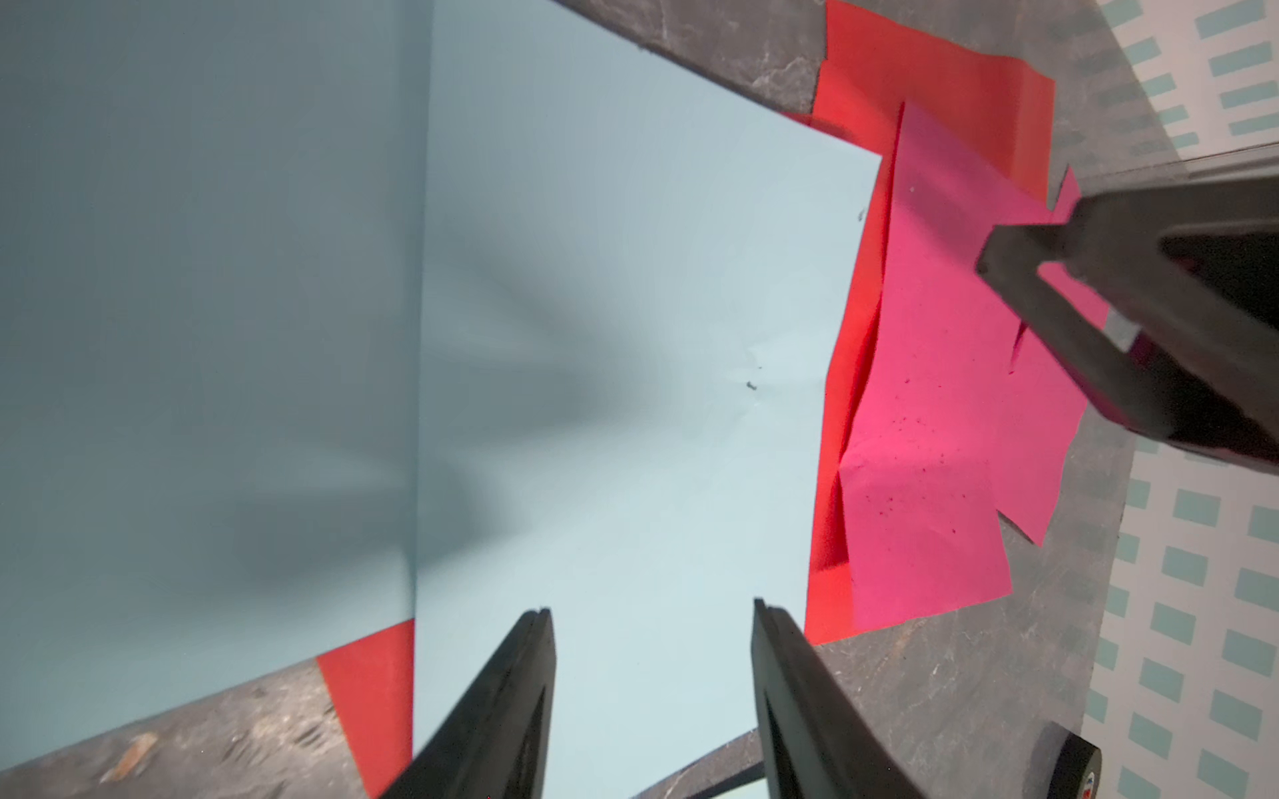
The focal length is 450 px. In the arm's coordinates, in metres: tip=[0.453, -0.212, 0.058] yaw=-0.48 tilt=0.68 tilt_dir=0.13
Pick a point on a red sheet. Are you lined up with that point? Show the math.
Red sheet: at (890, 64)
Where the gripper would land if lowered vertically: (571, 564)
Gap right in the image ≈ 0.137 m
Gap up in the image ≈ 0.161 m
Image right, in the arm's axes = (cos(yaw), sin(yaw)) = (cos(-0.48), sin(-0.48)) = (0.887, -0.462)
Image up, in the arm's axes = (-sin(yaw), cos(yaw)) = (0.462, 0.887)
Move = gap right * image right + gap up * image up = 0.137 * (0.887, -0.462) + 0.161 * (0.462, 0.887) = (0.196, 0.080) m
Target = tip + move = (0.453, -0.212) + (0.196, 0.080) = (0.649, -0.132) m
Distance to move = sqrt(0.196^2 + 0.080^2) = 0.212 m
Lined up (within 0.02 m)? 0.212 >= 0.02, so no
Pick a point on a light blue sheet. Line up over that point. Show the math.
Light blue sheet: at (646, 220)
Where the gripper would land if lowered vertically: (571, 564)
Gap right in the image ≈ 0.024 m
Gap up in the image ≈ 0.091 m
Image right, in the arm's axes = (cos(yaw), sin(yaw)) = (cos(-0.48), sin(-0.48)) = (0.887, -0.462)
Image up, in the arm's axes = (-sin(yaw), cos(yaw)) = (0.462, 0.887)
Move = gap right * image right + gap up * image up = 0.024 * (0.887, -0.462) + 0.091 * (0.462, 0.887) = (0.063, 0.070) m
Target = tip + move = (0.453, -0.212) + (0.063, 0.070) = (0.516, -0.142) m
Distance to move = sqrt(0.063^2 + 0.070^2) = 0.094 m
Already lined up (within 0.02 m)? 0.094 >= 0.02, so no
